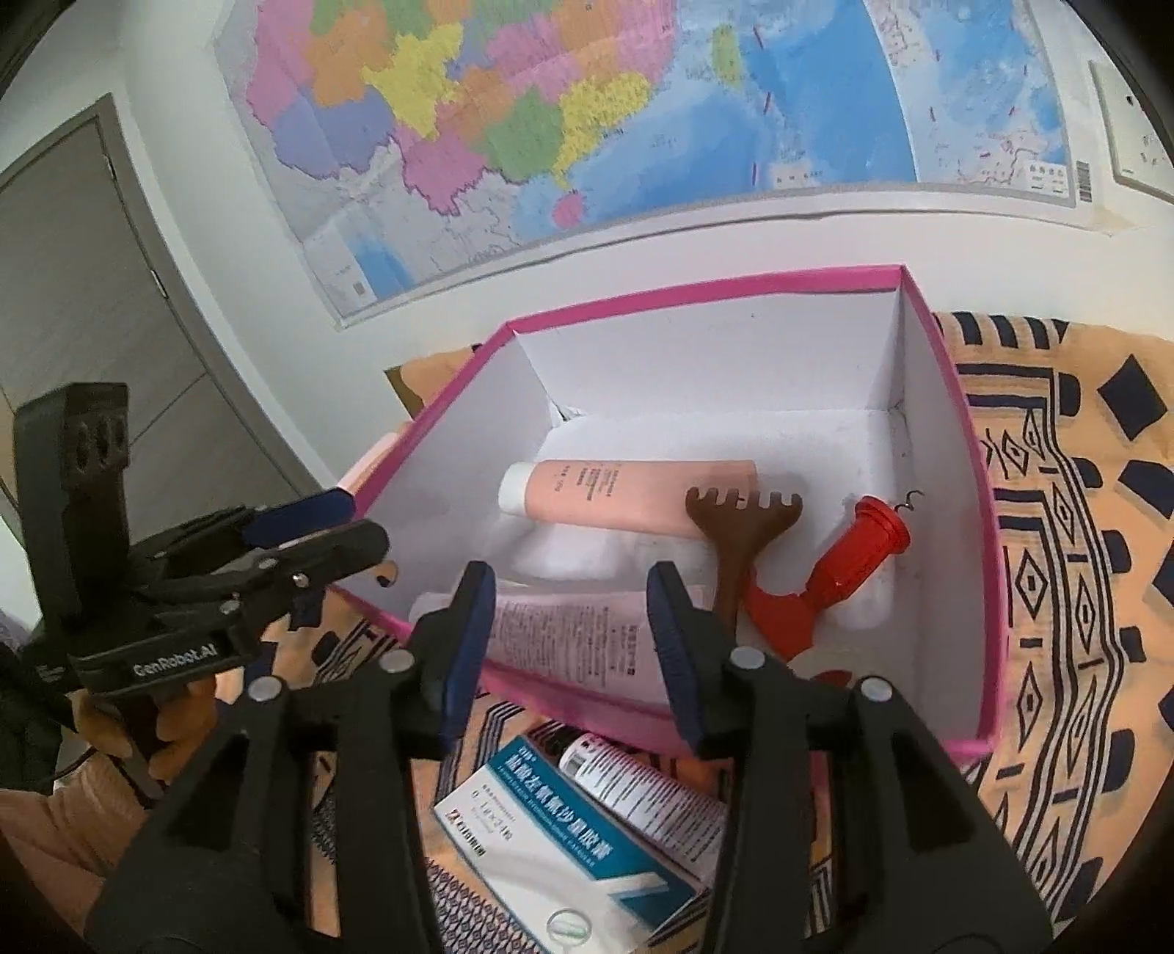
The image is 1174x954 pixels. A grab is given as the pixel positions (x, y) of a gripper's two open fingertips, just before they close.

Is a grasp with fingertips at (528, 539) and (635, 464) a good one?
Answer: Yes

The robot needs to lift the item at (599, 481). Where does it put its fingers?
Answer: [[617, 551], [673, 458]]

